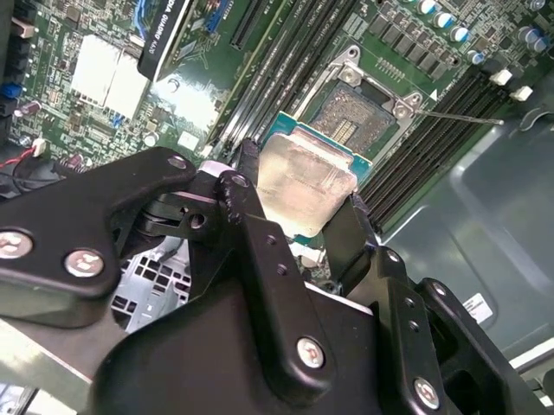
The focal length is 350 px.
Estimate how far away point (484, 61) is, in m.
0.223
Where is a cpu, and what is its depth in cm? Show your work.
Position in the image: (307, 183)
Endpoints: (258, 158), (340, 205)
Apparent span = √((340 − 258)² + (205 − 158)²) = 95 px
Physical span ≈ 4.1 cm
Distance from the camera = focal length × physical span ÷ apparent span = 350 × 4.1 ÷ 95 = 15.1 cm
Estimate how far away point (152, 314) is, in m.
0.294
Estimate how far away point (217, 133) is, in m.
0.255
